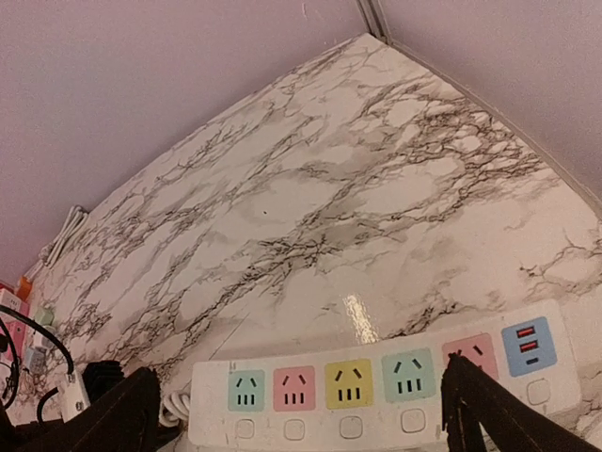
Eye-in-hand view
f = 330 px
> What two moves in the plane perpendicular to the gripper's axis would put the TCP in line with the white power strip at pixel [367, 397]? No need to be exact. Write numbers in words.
five centimetres right, then ten centimetres down
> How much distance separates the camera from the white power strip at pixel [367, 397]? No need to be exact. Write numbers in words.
nineteen centimetres
